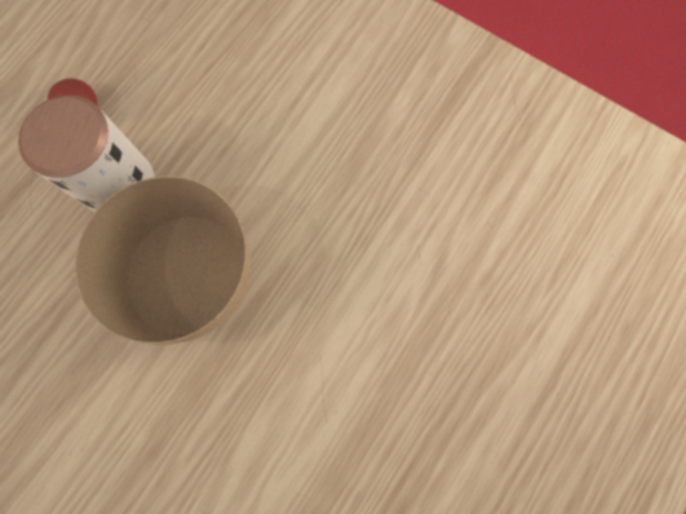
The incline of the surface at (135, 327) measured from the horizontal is 79 degrees.
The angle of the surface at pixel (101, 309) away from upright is 5 degrees.
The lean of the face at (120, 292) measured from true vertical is 15 degrees.
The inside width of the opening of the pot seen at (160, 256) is 5.1 inches.
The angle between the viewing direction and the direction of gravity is 12 degrees.
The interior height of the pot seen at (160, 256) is 3.0 inches.
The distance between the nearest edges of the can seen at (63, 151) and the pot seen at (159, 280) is 0.4 inches.
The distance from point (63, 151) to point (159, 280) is 5.8 inches.
